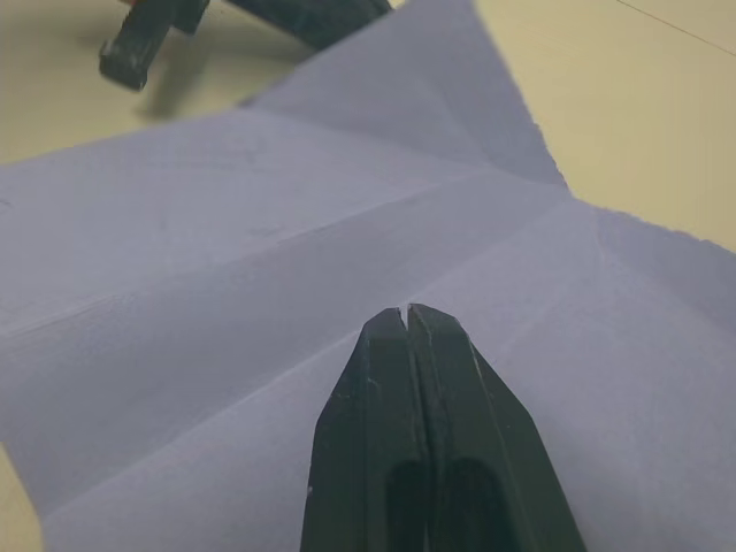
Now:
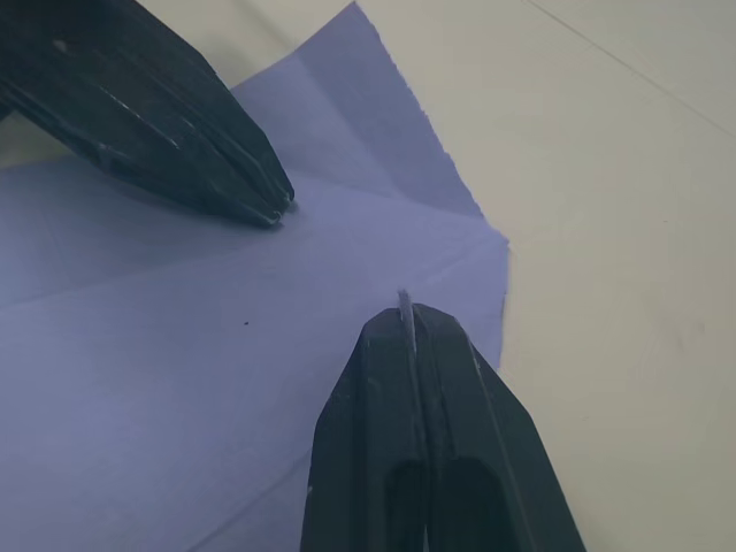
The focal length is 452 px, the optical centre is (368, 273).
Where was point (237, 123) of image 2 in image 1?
moved
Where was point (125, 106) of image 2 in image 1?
moved
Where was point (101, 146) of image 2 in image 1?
moved
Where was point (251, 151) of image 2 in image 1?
moved
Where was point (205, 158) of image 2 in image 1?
moved
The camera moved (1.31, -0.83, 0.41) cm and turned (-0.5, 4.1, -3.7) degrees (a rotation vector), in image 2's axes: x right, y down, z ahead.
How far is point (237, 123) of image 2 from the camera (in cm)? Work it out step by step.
Same point in image 1: it moved, so can't triangulate
Depth by eye ≈ 10.3 cm
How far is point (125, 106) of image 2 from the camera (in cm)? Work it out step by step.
Same point in image 1: it moved, so can't triangulate
Depth by eye ≈ 9.4 cm
